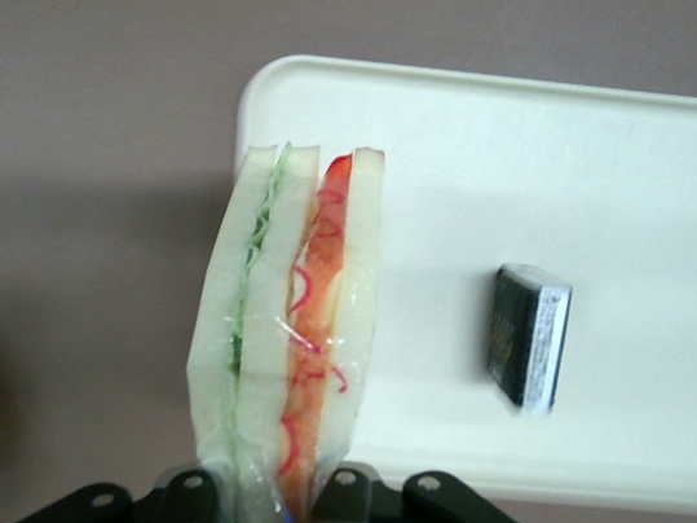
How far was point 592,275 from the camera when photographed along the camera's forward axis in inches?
12.89

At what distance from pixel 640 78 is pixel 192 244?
293 mm

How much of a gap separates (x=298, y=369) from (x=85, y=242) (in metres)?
0.25

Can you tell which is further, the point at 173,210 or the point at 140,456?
the point at 140,456

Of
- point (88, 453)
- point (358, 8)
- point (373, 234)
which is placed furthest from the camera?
point (88, 453)

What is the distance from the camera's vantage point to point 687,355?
13.35 inches

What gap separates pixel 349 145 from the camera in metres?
0.31

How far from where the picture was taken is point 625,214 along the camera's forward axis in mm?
321

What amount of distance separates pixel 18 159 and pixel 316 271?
0.889ft

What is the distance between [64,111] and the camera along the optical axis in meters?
0.30

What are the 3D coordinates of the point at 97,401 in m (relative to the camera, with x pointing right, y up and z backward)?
(-0.172, -0.096, -0.335)

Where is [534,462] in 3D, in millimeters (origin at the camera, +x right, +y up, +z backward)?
(131, -141, -350)

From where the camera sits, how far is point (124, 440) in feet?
1.12

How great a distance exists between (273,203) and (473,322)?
0.731ft

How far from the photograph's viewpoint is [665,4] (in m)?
0.30

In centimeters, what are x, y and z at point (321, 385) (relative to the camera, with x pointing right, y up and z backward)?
(-0.7, -3.0, -12.0)

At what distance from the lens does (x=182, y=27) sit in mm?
295

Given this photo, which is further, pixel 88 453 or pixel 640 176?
pixel 88 453

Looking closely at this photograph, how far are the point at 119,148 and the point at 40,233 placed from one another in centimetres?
7.6

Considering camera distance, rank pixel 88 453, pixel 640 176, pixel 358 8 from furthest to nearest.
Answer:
pixel 88 453, pixel 640 176, pixel 358 8

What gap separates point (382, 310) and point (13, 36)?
0.906 ft

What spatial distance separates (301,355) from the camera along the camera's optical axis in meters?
0.12

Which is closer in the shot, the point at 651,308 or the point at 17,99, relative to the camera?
the point at 17,99
